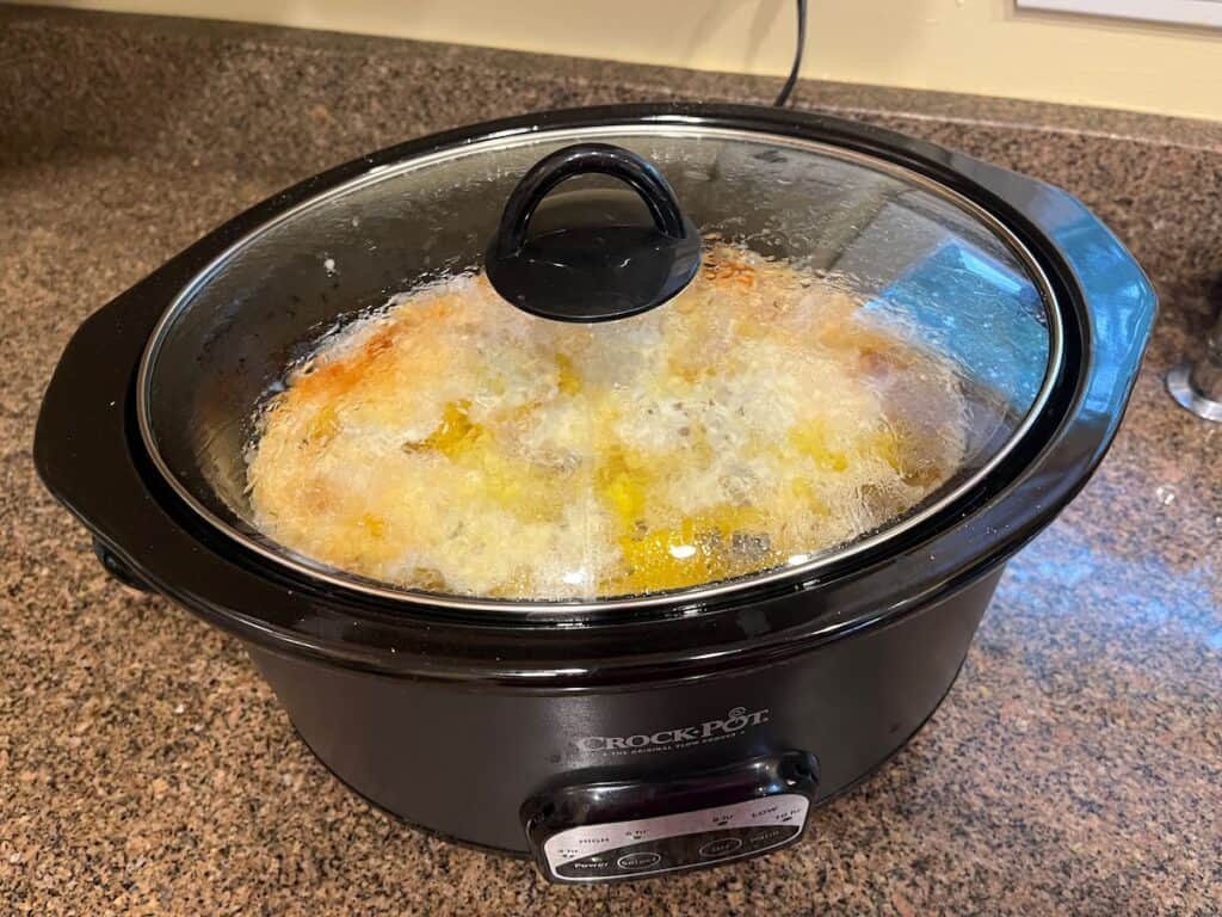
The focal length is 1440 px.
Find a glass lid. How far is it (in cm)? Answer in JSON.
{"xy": [600, 364], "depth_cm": 50.9}
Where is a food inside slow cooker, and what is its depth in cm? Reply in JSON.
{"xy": [604, 436], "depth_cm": 49.4}
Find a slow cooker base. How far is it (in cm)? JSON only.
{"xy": [528, 857], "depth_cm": 55.3}
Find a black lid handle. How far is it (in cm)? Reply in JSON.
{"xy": [593, 244], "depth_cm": 53.0}
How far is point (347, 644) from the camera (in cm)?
43.5
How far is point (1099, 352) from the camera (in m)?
0.501
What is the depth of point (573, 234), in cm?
53.6
